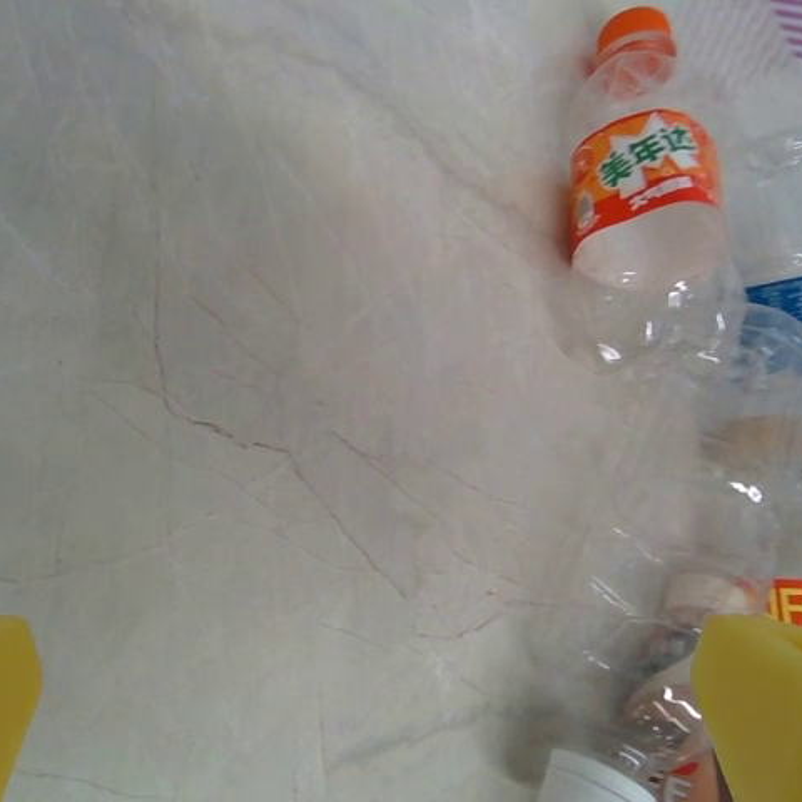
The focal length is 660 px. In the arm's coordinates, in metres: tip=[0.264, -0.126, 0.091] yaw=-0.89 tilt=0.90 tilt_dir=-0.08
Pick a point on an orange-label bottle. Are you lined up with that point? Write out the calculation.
Orange-label bottle: at (654, 159)
Going straight down, the gripper lands at: (149, 596)
Gap right in the image: about 0.153 m
Gap up in the image: about 0.138 m
Image right, in the arm's axes = (cos(yaw), sin(yaw)) = (cos(-0.89), sin(-0.89)) = (0.629, -0.777)
Image up, in the arm's axes = (-sin(yaw), cos(yaw)) = (0.777, 0.629)
Move = gap right * image right + gap up * image up = 0.153 * (0.629, -0.777) + 0.138 * (0.777, 0.629) = (0.203, -0.032) m
New position = tip + move = (0.264, -0.126) + (0.203, -0.032) = (0.467, -0.158) m
Length of the move = sqrt(0.203^2 + (-0.032)^2) = 0.206 m
Lined up (within 0.02 m)? 0.206 >= 0.02, so no
